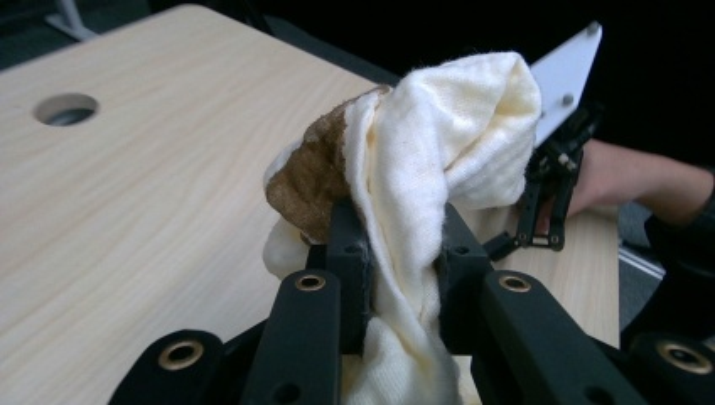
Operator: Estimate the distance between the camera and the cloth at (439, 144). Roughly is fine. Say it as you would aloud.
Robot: Nine centimetres
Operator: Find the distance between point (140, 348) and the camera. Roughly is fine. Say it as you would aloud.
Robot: Twenty-two centimetres
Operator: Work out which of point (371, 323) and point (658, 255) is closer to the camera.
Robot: Point (371, 323)
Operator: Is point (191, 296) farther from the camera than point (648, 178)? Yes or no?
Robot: No
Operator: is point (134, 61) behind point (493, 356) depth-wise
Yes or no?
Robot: Yes
